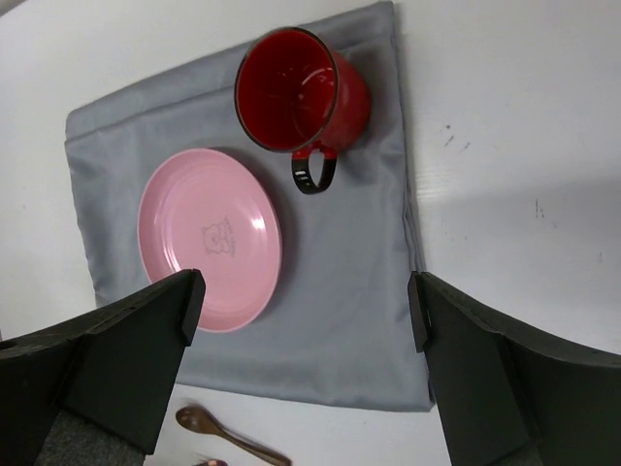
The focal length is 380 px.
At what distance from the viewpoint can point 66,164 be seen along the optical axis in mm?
538

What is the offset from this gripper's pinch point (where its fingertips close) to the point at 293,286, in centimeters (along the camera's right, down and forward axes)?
(-2.1, 3.9, 24.5)

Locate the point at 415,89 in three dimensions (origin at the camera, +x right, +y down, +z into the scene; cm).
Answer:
(8.1, -11.7, 31.7)

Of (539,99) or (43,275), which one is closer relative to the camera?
(539,99)

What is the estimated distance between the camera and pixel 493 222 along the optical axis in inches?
12.00

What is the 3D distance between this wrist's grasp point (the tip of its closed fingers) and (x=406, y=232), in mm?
197

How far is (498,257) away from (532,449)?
0.849 ft

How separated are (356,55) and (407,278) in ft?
0.650

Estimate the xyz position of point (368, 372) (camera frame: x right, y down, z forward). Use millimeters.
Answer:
(47, 137, 367)

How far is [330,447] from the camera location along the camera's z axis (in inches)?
15.84

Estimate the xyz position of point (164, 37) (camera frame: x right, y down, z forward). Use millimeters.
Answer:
(-175, -218, 427)

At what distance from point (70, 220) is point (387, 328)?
0.483 metres

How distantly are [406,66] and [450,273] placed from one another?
179mm

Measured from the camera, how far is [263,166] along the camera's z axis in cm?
38.9

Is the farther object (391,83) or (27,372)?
(391,83)

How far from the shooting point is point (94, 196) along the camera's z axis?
511mm

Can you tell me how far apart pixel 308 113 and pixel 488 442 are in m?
0.316

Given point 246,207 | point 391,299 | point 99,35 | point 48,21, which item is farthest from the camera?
point 48,21

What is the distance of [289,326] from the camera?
402 mm

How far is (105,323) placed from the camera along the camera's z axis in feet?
0.299

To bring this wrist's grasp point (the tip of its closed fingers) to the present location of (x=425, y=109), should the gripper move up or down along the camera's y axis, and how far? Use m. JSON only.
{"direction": "up", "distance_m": 0.120}

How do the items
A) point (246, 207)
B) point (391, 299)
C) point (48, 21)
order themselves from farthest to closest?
point (48, 21), point (246, 207), point (391, 299)

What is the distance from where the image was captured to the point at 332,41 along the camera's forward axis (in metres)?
0.336

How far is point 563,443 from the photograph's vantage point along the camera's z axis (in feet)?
0.204

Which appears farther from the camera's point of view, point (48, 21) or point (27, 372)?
point (48, 21)

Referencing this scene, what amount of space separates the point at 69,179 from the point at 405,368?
20.39 inches

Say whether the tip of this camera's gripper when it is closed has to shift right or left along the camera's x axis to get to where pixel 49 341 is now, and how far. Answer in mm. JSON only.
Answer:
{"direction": "left", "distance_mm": 51}
